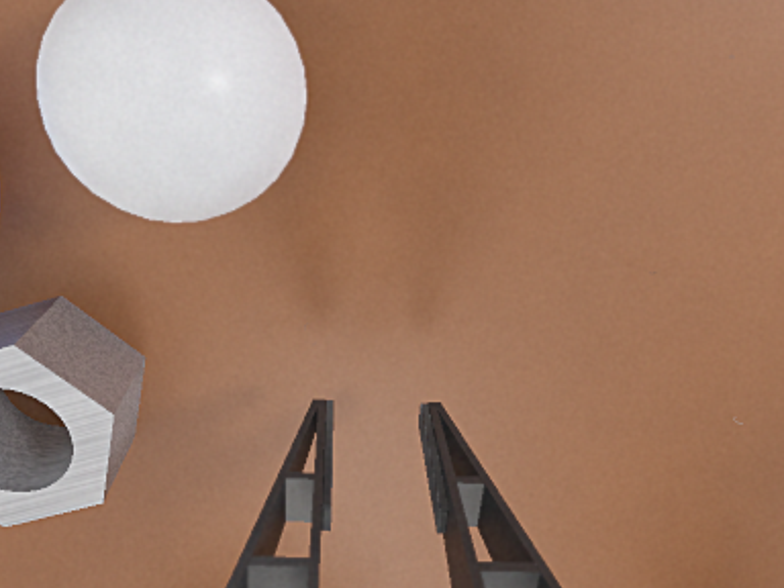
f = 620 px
Along the viewing direction, how far away is the ball? -> around 77 mm
Lateral offset direction of pixel 535,331 relative to the TCP: left or right? -> right
vertical offset, wrist-cam image, gripper line to the ball -> up 68 mm
Approach-axis distance from fingertips to the nut, please. -> around 6 mm
On which side, left or right, of the fingers is the ball? -> left
